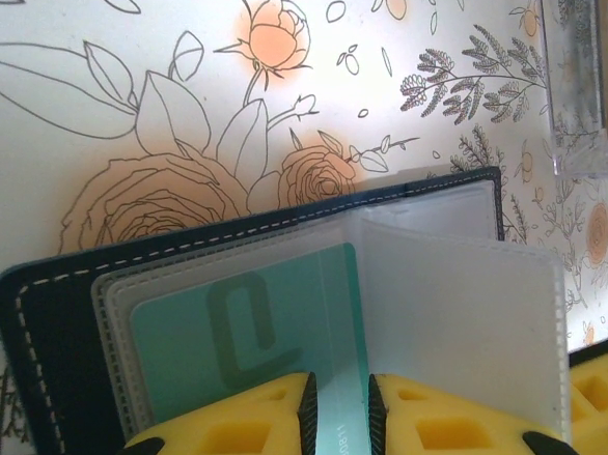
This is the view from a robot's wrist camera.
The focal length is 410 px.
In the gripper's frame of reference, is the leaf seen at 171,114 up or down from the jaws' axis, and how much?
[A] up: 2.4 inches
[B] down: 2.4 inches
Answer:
[A] up: 2.4 inches
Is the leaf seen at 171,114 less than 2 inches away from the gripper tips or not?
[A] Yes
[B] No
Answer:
[B] No
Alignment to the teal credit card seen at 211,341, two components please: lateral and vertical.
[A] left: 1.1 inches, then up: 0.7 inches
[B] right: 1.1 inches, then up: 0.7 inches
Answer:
[A] left: 1.1 inches, then up: 0.7 inches
